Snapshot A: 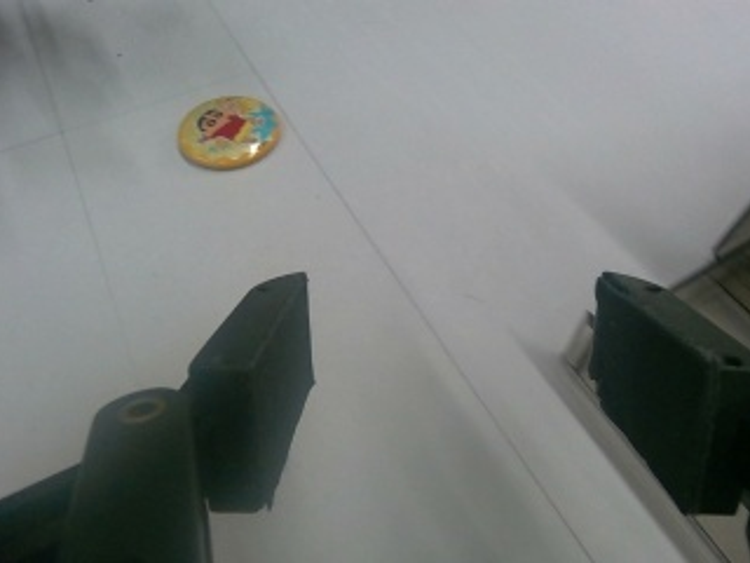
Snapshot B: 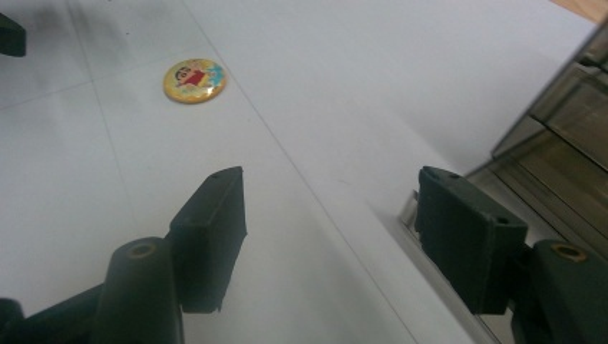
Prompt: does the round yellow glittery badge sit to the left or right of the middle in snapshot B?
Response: left

